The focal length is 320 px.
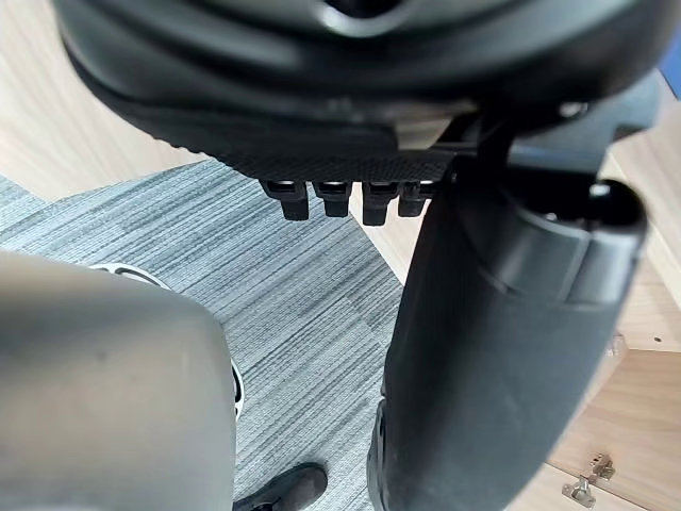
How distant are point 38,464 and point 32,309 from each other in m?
0.052

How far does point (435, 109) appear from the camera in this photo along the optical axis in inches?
1.87

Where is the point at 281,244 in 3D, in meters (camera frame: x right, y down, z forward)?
(-0.143, -0.052, 0.620)

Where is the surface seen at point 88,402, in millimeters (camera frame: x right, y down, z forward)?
(-57, 28, 68)

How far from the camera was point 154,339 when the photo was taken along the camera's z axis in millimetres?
108

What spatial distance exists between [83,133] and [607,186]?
0.500 m

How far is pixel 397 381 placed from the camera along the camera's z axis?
0.226 feet

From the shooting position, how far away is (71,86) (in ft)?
0.995

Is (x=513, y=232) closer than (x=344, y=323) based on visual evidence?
Yes

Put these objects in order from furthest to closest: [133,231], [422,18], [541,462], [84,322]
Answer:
1. [133,231]
2. [84,322]
3. [541,462]
4. [422,18]

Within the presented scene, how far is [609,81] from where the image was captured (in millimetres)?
43

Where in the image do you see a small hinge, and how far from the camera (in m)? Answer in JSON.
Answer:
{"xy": [582, 492], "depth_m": 0.542}

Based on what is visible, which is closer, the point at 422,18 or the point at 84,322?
the point at 422,18

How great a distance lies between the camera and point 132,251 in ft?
1.776

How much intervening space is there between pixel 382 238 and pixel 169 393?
0.567 metres

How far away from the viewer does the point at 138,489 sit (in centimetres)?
6.9

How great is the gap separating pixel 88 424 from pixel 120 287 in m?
0.056

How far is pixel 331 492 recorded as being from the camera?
59.3 centimetres
